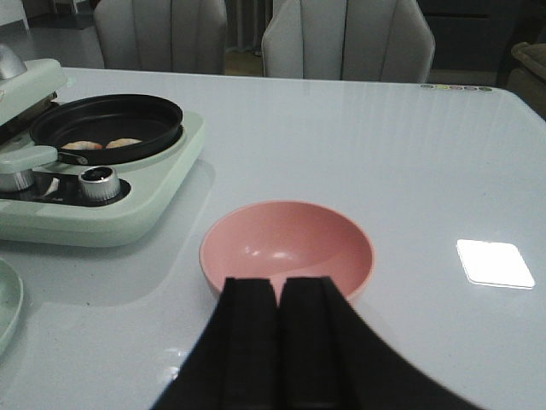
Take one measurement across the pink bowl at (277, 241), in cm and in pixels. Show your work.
Physical size ~ 13.6 cm
Opposite edges: (200, 247), (373, 253)
Size in the image = sqrt((373 - 200)**2 + (253 - 247)**2) = 173 px
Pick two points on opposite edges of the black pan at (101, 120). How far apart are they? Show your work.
Physical size ~ 16.1 cm
Opposite edges: (30, 133), (180, 126)
Size in the image = sqrt((180 - 30)**2 + (133 - 126)**2) = 150 px
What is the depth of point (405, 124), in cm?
69.8
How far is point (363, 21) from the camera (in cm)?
122.9
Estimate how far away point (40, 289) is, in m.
0.37
